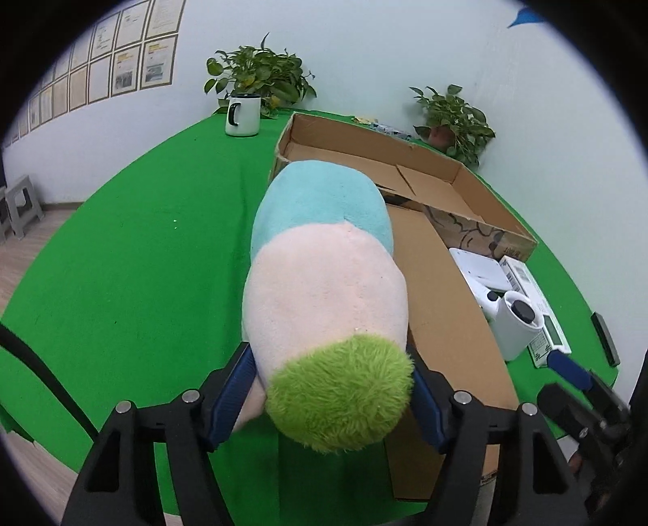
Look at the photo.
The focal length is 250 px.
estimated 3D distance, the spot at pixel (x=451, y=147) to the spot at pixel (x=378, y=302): 129.7 cm
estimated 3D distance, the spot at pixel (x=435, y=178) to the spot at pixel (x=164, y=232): 57.8 cm
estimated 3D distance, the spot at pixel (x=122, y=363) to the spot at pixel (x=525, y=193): 120.4 cm
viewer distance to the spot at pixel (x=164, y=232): 23.1 cm
